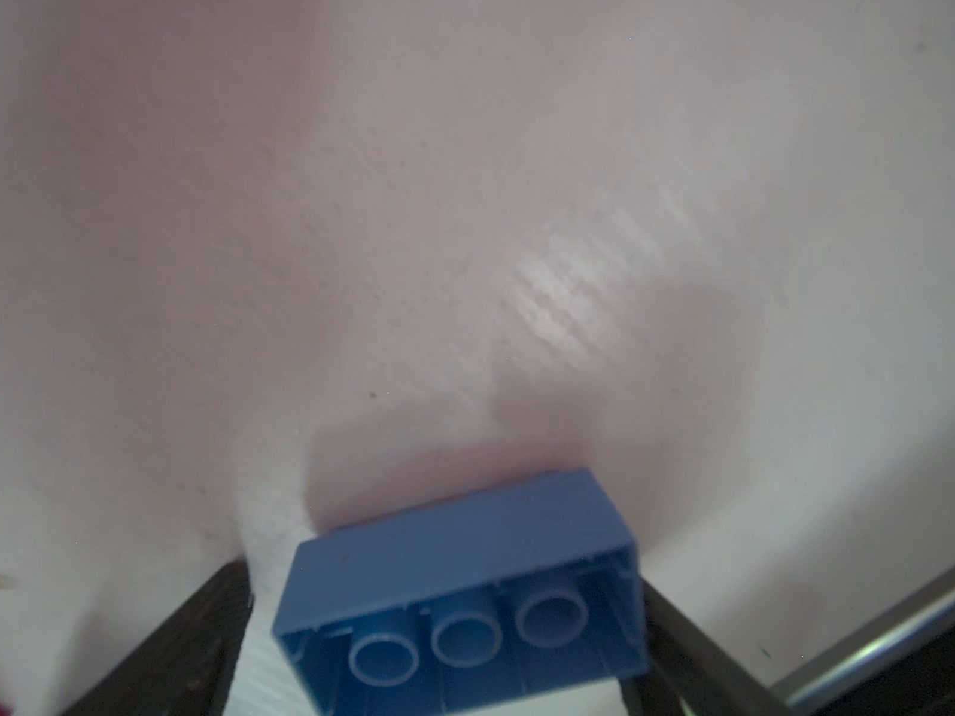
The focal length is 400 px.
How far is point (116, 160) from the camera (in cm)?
6.6
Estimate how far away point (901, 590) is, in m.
0.11
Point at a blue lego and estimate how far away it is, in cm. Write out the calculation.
Location: (470, 602)
Endpoints: (276, 637), (636, 565)
Span in the image = √((636 - 276)² + (637 - 565)²) = 367 px
True span ≈ 6.3 cm
Distance = focal length · true span / span in the image = 400 · 6.3 / 367 = 6.9 cm
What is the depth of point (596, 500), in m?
0.08
